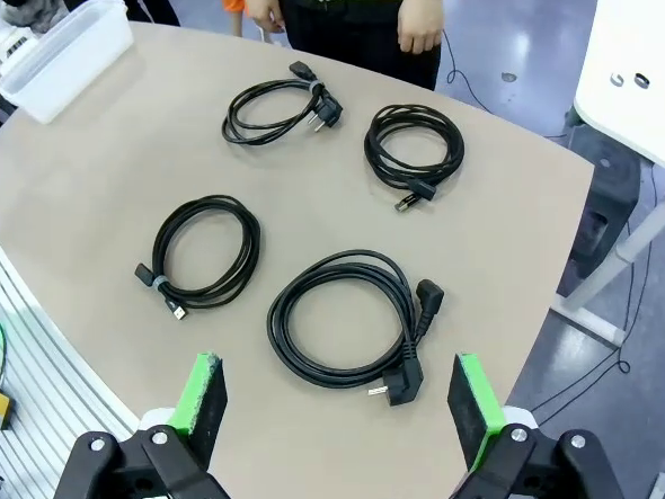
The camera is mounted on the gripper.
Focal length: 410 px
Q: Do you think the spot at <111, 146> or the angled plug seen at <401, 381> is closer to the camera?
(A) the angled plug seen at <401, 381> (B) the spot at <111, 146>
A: A
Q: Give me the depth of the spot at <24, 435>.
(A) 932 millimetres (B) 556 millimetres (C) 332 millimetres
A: B
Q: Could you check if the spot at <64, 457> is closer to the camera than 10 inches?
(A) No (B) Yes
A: A
